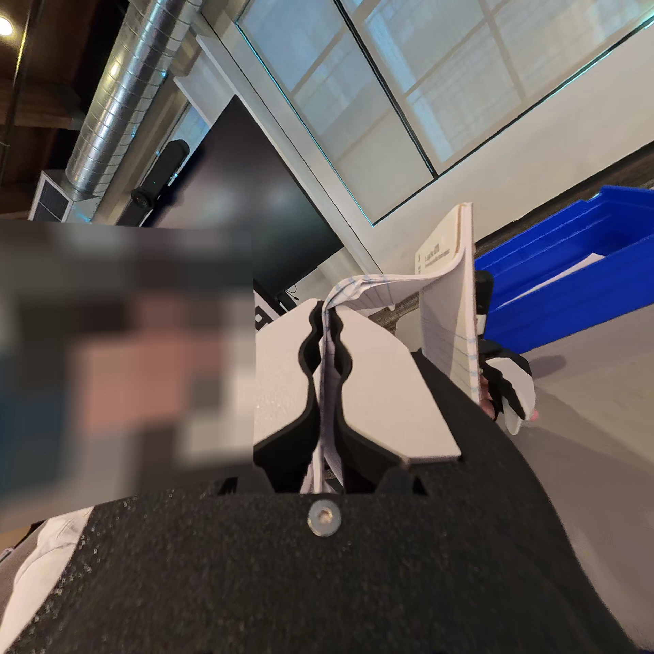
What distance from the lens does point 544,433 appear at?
33.1 centimetres

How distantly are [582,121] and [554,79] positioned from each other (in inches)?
14.68

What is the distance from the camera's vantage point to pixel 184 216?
183.1 cm

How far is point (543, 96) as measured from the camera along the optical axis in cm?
210.0

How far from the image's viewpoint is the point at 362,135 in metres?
2.511

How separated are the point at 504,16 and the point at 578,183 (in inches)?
52.97

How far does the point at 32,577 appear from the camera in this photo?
0.280 meters

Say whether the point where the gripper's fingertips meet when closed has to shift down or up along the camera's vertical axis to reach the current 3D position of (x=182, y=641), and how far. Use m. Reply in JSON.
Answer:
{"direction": "down", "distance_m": 0.052}

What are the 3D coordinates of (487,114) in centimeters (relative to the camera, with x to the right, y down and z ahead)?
(131.1, -172.7, 223.5)

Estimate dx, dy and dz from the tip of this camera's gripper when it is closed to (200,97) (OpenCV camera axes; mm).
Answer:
(-1083, -1951, 2207)

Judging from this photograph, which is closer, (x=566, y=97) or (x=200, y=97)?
(x=566, y=97)

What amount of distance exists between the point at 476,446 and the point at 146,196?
85.32 inches

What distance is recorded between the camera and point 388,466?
0.064 meters

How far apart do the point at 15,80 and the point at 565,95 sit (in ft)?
12.582

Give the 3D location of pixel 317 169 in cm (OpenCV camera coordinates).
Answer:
(-9.2, -154.3, 269.3)

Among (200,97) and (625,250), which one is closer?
(625,250)

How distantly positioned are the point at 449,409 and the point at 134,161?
4.075m

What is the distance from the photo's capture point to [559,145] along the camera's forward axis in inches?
84.94

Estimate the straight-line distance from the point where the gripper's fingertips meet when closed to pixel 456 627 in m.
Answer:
0.118

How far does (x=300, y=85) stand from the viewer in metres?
2.442

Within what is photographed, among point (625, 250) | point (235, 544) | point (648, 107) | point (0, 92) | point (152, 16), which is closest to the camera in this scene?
point (235, 544)

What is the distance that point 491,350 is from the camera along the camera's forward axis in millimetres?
299

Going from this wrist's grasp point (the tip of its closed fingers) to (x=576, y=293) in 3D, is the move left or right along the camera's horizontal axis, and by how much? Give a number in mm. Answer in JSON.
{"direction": "right", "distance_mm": 338}

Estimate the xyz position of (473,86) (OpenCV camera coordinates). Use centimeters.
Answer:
(116.1, -190.5, 217.2)

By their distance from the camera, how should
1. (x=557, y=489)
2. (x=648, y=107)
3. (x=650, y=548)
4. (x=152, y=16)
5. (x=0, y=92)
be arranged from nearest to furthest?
(x=650, y=548) → (x=557, y=489) → (x=152, y=16) → (x=648, y=107) → (x=0, y=92)

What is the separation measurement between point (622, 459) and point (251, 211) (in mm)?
1833

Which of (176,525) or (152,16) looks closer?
(176,525)
